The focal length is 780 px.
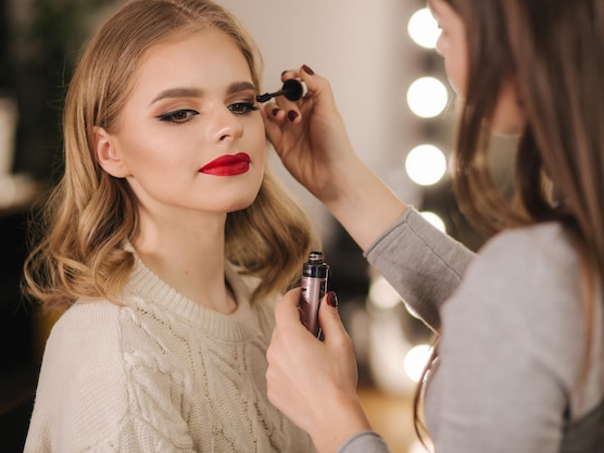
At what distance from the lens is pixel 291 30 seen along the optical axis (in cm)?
344

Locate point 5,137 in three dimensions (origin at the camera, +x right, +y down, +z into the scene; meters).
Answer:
(-1.14, -0.34, 2.99)

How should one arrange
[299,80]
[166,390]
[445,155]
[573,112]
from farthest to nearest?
[445,155] > [299,80] > [166,390] > [573,112]

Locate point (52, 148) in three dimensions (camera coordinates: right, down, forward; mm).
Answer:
(-988, -310, 3088)

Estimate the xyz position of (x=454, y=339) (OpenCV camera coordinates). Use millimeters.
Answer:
(145, 108, 743)

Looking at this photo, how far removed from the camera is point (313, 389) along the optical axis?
0.92 meters

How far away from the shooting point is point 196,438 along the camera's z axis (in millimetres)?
1081

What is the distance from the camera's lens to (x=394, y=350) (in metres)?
3.16

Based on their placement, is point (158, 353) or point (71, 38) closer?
point (158, 353)

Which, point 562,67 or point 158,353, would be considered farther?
point 158,353

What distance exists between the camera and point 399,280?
3.82ft

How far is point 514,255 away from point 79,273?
707 mm

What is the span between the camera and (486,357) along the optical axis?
0.72m

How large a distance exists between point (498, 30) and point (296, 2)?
9.18ft

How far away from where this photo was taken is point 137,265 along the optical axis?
3.83 feet

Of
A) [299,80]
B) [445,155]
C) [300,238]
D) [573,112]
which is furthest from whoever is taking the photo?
[445,155]

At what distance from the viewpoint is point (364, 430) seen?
88 centimetres

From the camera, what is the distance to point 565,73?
71cm

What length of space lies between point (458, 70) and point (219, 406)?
59cm

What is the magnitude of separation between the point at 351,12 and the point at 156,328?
261 centimetres

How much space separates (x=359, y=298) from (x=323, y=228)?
0.34 metres

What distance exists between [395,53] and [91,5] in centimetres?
129

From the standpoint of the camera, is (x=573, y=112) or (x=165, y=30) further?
(x=165, y=30)
